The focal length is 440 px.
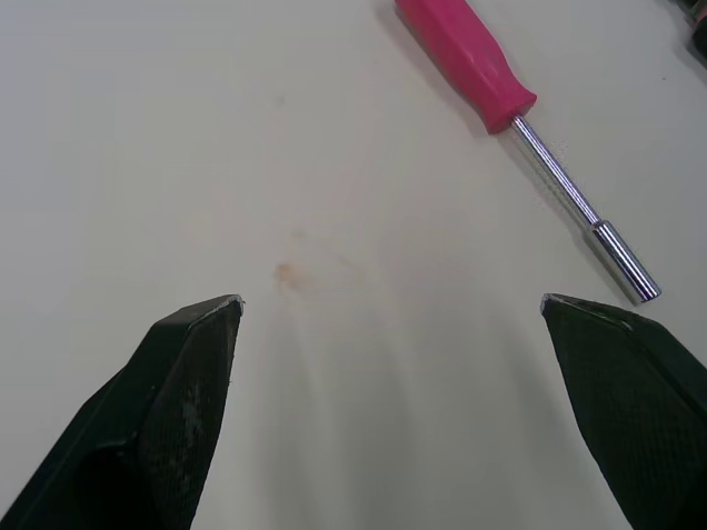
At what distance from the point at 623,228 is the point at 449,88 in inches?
3.79

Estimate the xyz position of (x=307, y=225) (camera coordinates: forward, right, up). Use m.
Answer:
(0.177, -0.019, 0.016)

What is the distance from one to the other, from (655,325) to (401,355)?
0.317 ft

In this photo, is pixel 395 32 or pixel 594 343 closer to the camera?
pixel 594 343

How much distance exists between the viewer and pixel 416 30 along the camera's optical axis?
197mm

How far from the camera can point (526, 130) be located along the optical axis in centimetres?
17.9

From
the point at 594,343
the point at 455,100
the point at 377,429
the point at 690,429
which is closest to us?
the point at 690,429

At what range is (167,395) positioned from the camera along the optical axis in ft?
0.20

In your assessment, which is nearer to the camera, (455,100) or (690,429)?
(690,429)

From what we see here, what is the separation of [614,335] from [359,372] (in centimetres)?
9.8

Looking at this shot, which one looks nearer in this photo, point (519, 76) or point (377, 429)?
point (377, 429)

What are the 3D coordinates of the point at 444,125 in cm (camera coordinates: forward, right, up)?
(19.2, 4.0, 6.2)

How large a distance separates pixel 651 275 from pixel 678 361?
126mm

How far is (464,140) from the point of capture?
0.19 meters

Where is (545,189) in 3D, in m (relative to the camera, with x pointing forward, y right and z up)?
(0.182, 0.081, 0.032)

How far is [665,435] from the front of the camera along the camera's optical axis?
62mm

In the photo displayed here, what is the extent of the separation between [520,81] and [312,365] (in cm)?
15.8

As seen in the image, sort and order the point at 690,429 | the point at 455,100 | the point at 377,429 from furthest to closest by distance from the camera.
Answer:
the point at 455,100 > the point at 377,429 > the point at 690,429

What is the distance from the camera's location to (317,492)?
142 millimetres

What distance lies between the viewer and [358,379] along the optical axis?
15.7 centimetres

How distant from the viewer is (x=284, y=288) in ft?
0.55

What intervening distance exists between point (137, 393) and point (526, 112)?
0.589 ft

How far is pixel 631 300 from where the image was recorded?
163 millimetres
